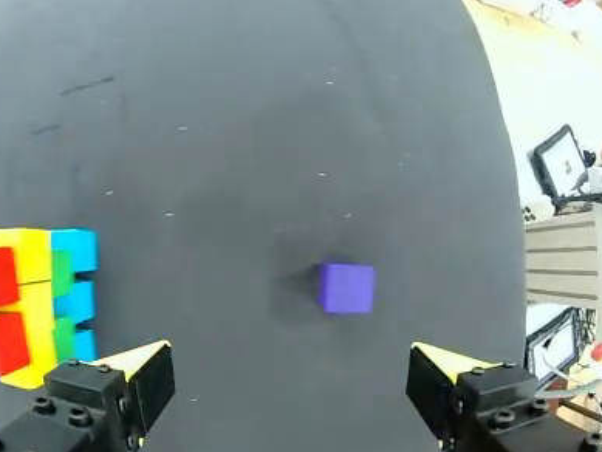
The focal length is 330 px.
Is the purple cube at <347, 284> more than 1.5 centimetres in width? Write 1 for yes and 0 for no.

1

Between the yellow cube at <31, 243> and the green cube at <62, 276>, what's the distance? Roughly is fine.

~4 centimetres

Which is nearer to us in this shot, the green cube at <62, 276> or the yellow cube at <31, 243>?

the yellow cube

Between the purple cube at <347, 284> and the blue cube at <79, 243>, what's the distance? Roughly is fine.

~19 centimetres

Give me the depth of the purple cube at <347, 284>. Roughly is fine.

~20 centimetres

depth from camera for the blue cube at <79, 243>
Roughly is fine.

~20 centimetres

